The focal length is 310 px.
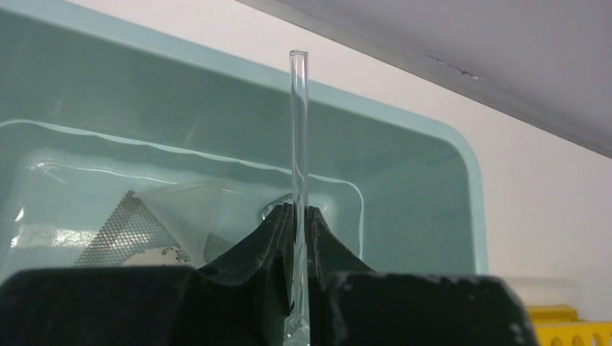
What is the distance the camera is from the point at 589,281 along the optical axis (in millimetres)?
468

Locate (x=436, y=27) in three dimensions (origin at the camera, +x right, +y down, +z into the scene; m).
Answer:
(0.155, -0.182, 0.379)

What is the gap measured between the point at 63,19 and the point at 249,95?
0.242 ft

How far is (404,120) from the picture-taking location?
174 millimetres

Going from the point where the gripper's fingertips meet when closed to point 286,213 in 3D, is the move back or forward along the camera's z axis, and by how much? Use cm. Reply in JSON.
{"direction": "back", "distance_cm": 2.4}

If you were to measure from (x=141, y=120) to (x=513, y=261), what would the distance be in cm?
45.1

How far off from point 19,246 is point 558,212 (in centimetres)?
62.8

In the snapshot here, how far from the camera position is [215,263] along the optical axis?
8.1cm

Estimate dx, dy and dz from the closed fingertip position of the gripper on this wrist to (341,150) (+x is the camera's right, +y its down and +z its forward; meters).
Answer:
(0.026, -0.034, 0.058)

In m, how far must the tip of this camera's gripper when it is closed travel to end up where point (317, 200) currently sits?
0.15

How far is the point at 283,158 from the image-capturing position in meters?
0.23

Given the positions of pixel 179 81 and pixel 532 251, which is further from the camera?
pixel 532 251

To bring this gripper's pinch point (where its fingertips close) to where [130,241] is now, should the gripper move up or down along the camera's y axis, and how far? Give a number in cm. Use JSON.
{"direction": "down", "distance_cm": 3.1}

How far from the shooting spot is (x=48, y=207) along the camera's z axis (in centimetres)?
21.2

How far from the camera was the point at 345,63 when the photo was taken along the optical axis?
35.7cm

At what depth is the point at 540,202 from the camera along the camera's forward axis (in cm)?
45.8

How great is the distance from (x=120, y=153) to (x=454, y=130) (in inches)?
8.87

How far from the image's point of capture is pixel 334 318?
1.19 inches

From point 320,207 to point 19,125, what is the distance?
0.736ft

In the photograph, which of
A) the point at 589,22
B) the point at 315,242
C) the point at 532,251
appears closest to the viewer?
the point at 315,242

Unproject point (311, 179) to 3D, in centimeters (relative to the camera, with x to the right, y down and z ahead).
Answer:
(0.1, 0.2, 26.2)

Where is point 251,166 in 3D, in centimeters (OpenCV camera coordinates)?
(-4.5, -0.8, 24.1)

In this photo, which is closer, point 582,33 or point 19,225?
point 19,225

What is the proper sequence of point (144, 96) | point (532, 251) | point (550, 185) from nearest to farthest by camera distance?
point (144, 96), point (532, 251), point (550, 185)

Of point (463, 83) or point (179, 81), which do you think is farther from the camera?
point (463, 83)

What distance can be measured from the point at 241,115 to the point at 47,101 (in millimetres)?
102

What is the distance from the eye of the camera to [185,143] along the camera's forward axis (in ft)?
0.69
